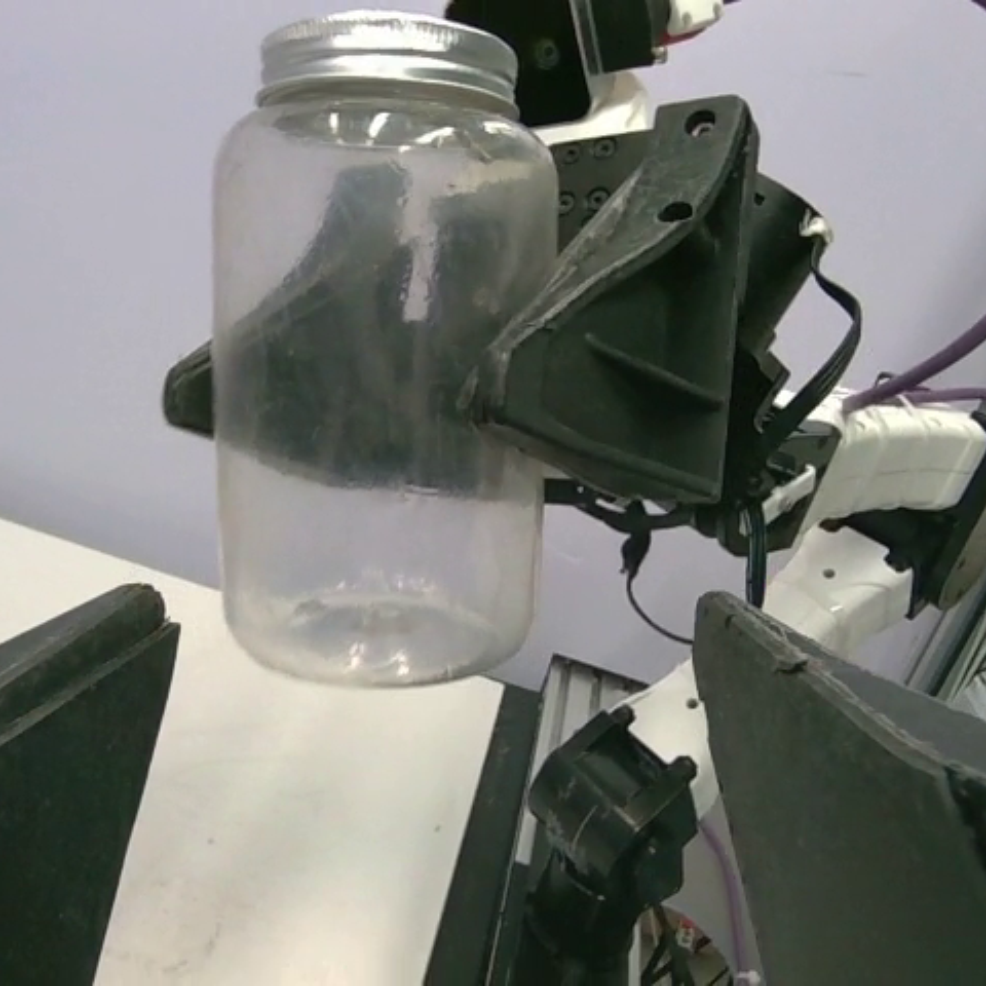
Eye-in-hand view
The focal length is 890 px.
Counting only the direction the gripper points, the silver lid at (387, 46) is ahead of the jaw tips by 9 cm.
